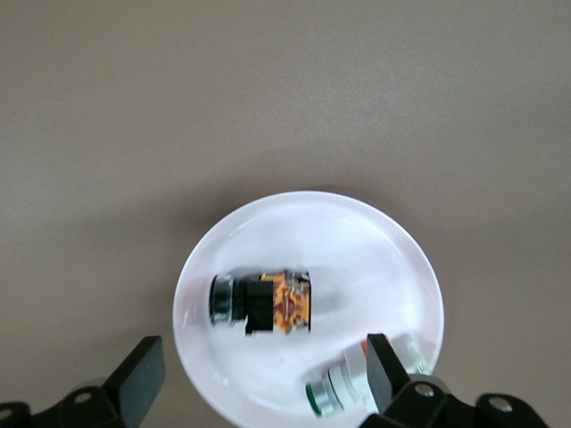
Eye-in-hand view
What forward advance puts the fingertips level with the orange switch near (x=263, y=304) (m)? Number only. 0.063
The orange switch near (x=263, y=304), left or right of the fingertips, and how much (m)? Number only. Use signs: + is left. +0.004
